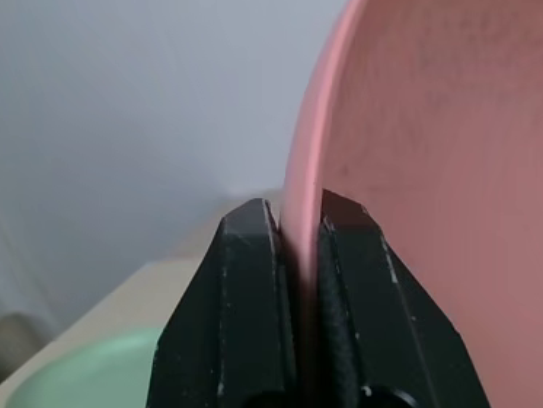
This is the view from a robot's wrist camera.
> Please report the distance between the lens and the spot at pixel (436,19).
A. 0.14 metres B. 0.03 metres C. 0.07 metres
A
> Checking: how far is the spot at pixel (318,316) from my camera right now?
A. 0.04 metres B. 0.02 metres C. 0.13 metres D. 0.07 metres
D
> between the spot at pixel (466,222) and the spot at pixel (316,343) which is further from camera
A. the spot at pixel (316,343) B. the spot at pixel (466,222)
B
> What margin of depth does the spot at pixel (488,261) have over the spot at pixel (320,112)?
A. 0.04 metres B. 0.07 metres
B
> Distance of the spot at pixel (433,82) from the lens?
A. 0.14 metres B. 0.04 metres C. 0.07 metres D. 0.28 metres
A
